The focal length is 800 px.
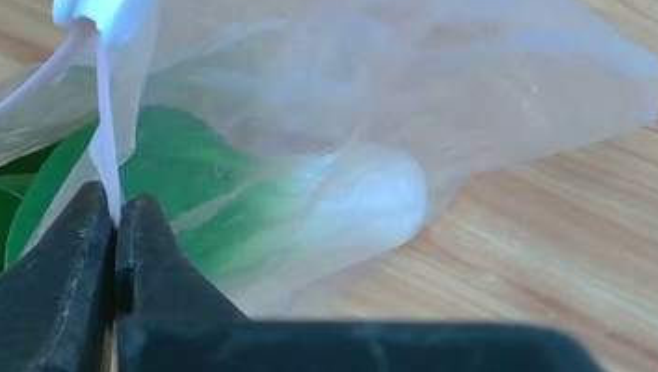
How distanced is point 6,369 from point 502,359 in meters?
0.048

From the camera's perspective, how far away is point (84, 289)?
9.5 centimetres

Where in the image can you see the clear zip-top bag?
(409, 67)

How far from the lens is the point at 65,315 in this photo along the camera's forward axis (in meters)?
0.085

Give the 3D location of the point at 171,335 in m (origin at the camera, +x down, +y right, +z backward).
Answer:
(0.006, -0.007, -0.035)

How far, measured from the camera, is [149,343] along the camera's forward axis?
35 millimetres

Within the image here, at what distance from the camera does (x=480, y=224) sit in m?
0.470

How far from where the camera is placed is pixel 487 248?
18.46 inches

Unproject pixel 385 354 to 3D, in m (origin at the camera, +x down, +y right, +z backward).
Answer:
(0.007, 0.002, -0.036)

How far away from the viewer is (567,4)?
0.496 m

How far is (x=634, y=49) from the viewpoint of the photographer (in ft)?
1.607

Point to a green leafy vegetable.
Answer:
(170, 177)

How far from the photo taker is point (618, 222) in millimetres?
488

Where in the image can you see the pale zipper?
(105, 103)
